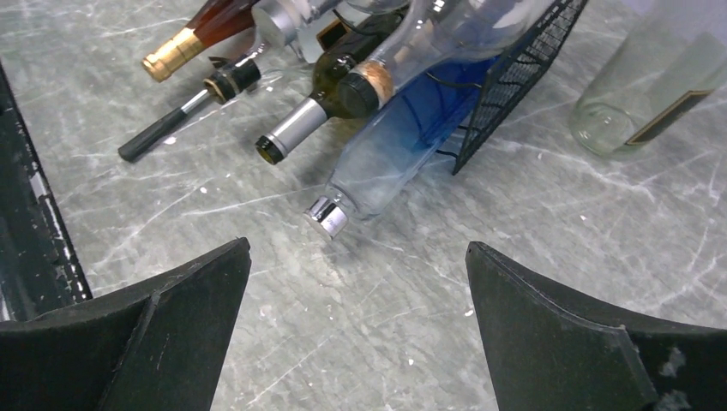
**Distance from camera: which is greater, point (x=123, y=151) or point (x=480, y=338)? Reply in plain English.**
Point (x=123, y=151) sits farther back.

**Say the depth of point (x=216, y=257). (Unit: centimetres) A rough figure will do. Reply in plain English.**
12 cm.

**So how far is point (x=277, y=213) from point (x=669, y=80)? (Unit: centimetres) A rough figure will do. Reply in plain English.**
My estimate is 36 cm.

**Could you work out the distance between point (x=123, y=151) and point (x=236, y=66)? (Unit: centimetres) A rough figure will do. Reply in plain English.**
Best guess: 16 cm.

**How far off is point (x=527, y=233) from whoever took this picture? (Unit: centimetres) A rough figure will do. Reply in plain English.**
Approximately 36 cm.

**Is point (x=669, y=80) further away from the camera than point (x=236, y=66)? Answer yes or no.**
no

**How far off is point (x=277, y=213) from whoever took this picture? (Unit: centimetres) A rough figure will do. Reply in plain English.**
Looks like 38 cm.

